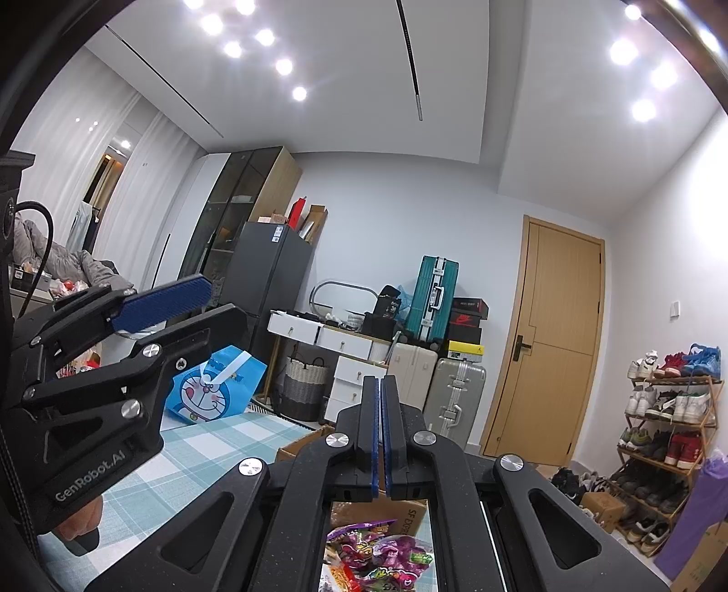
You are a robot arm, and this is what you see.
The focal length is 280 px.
### What's the distance from my viewpoint to the spot at (401, 133)? [centimeters] A rough figure will do. Don't use digits.
Two hundred thirty-nine centimetres.

### Find the distance between the spot at (335, 394) and the camera. [centimeters] A rough figure will do. Don't use digits.
Two hundred nineteen centimetres.

### Tell me the distance from the camera to the spot at (521, 401). [centimeters] A rough figure will do. Don't use digits.
Two hundred thirty-four centimetres.

### For this image, determine the depth of the spot at (285, 287). [centimeters] A rough figure will do. Don't use digits.
Two hundred sixty-two centimetres.

### Depth estimate for the spot at (604, 262), please. [centimeters] A rough figure will do. Don't use digits.
Two hundred thirty-two centimetres.

